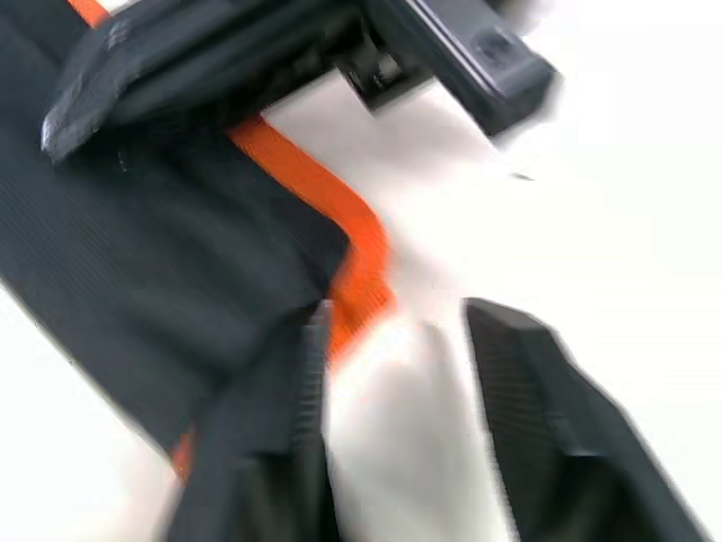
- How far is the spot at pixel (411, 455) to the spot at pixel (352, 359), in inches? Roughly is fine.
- 1 inch.
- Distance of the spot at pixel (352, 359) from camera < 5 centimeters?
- No.
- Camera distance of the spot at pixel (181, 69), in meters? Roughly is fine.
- 0.09 meters.
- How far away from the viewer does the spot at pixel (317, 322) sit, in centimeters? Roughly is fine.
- 8 centimeters.
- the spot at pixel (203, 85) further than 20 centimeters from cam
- No.
